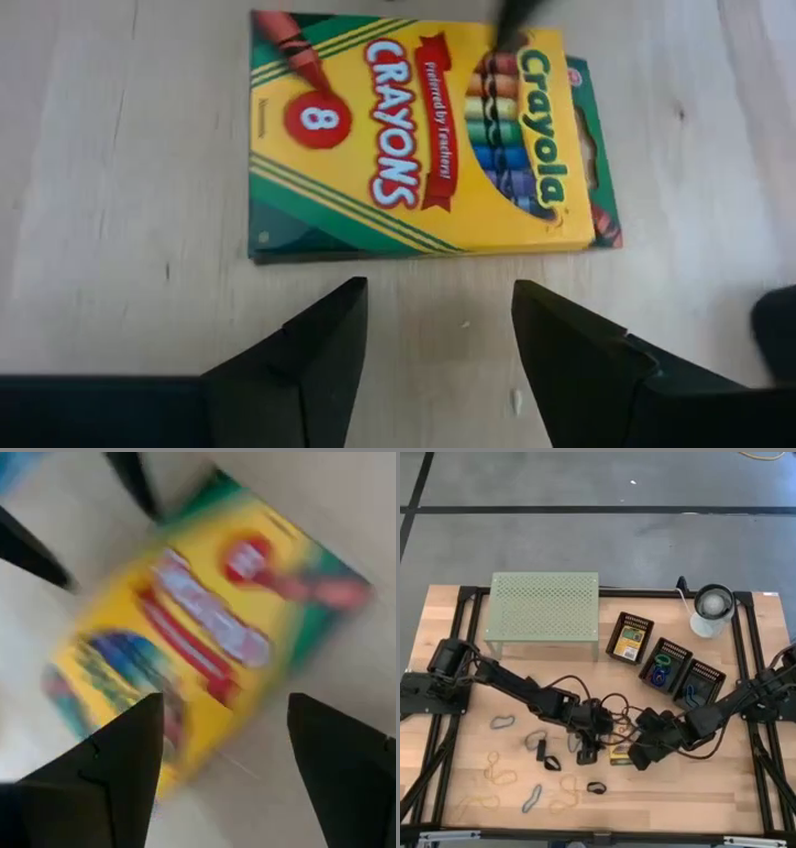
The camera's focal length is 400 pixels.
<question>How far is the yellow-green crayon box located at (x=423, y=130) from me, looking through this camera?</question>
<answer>4.5 inches.</answer>
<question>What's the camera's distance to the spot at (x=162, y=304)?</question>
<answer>3.9 inches.</answer>
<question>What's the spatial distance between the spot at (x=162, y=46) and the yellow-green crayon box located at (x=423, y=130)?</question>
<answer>3.1 inches.</answer>
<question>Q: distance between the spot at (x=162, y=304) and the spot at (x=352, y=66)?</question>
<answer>3.2 inches.</answer>
